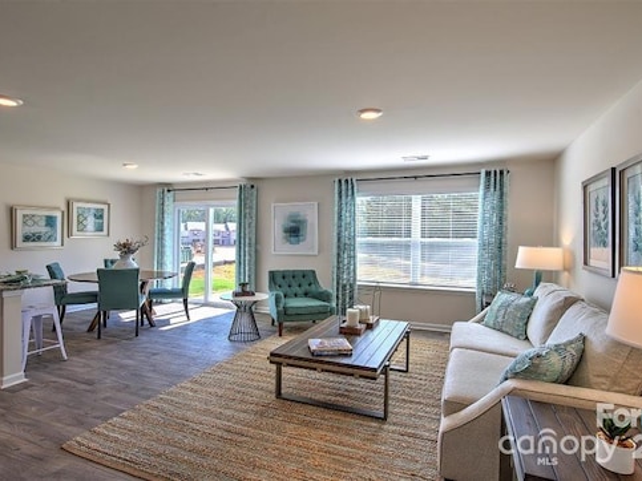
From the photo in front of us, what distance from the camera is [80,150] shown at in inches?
168

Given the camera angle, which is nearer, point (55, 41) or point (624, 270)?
point (624, 270)

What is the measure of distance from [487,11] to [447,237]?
3.97m

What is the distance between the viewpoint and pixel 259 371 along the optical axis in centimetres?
366

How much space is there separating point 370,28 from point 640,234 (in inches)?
77.5

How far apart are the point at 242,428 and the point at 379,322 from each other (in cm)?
174

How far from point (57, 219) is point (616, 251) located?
677 cm

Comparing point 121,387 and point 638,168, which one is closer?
point 638,168

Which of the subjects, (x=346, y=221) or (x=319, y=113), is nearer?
(x=319, y=113)

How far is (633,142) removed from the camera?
2.49 metres

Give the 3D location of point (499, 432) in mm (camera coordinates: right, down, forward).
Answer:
(884, 955, 1952)

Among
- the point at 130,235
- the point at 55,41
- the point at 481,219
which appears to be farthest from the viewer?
the point at 130,235

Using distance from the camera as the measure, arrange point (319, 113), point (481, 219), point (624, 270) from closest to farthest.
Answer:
1. point (624, 270)
2. point (319, 113)
3. point (481, 219)

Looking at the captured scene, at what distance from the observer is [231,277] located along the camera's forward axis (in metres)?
6.79

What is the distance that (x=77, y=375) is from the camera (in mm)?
3479

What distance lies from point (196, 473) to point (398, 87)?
99.8 inches

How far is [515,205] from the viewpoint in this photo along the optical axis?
495 cm

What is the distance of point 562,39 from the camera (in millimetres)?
1837

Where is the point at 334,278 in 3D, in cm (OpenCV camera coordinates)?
(19, 56, 571)

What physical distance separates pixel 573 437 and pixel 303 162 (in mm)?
4043

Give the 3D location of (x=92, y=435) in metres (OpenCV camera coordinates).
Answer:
(-1.48, 1.26, 2.44)

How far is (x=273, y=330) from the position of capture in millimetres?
5317

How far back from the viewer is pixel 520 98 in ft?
8.69
